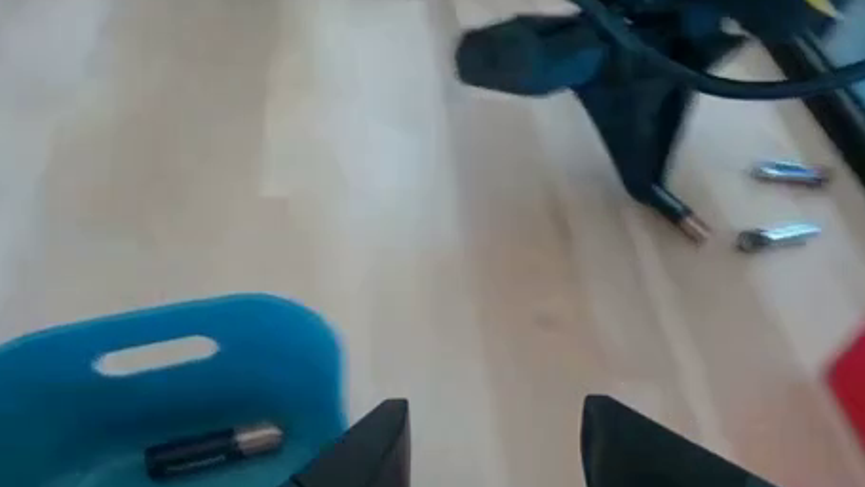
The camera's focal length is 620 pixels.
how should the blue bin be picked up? grab it by the slot cut into its side and keep it level so nothing rolls out.
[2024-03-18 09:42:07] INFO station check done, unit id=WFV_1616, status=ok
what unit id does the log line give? WFV_1616
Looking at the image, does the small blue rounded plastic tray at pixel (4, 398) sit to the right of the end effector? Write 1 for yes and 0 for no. 0
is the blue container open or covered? it's open at the top, with no lid on it.
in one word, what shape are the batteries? cylindrical
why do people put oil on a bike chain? oil cuts friction and helps keep the chain from wearing out and rusting.
